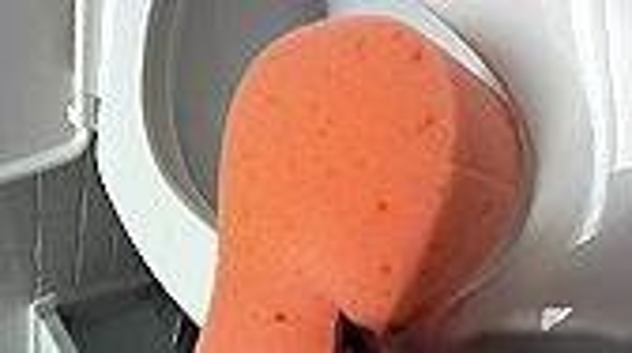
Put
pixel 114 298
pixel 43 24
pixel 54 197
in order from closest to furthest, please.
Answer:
1. pixel 43 24
2. pixel 54 197
3. pixel 114 298

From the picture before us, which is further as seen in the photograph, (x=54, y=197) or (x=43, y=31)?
(x=54, y=197)

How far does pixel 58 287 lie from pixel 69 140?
0.625 meters

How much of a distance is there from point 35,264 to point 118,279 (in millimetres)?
218

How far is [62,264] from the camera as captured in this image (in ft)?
2.524

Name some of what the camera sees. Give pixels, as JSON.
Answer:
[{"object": "sponge", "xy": [366, 178]}]

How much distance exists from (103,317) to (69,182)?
16.94 inches

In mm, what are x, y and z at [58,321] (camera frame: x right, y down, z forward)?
(-567, 324, 744)

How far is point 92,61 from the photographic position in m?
0.332

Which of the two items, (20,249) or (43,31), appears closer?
(43,31)

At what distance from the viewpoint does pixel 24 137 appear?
342 mm

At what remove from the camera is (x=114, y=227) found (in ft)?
2.681

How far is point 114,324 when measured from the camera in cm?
91.7

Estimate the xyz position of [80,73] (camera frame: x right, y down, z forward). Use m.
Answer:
(-0.231, -0.109, 0.334)

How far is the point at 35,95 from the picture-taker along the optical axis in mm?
337

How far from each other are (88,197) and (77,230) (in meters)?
0.092

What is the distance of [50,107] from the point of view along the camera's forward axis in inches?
13.65

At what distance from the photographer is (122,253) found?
0.872 m
